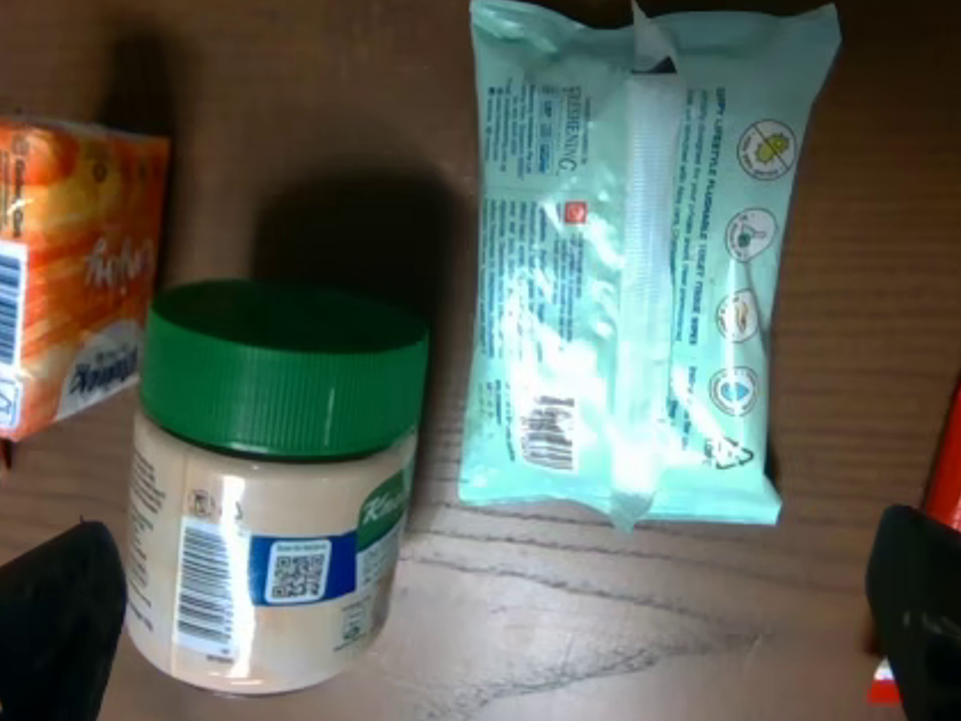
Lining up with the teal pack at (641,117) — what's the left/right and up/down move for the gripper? right by 3.5 cm, up by 4.2 cm
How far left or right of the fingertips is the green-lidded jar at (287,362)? left by 3.9 cm
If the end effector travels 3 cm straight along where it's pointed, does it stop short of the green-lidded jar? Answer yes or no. yes
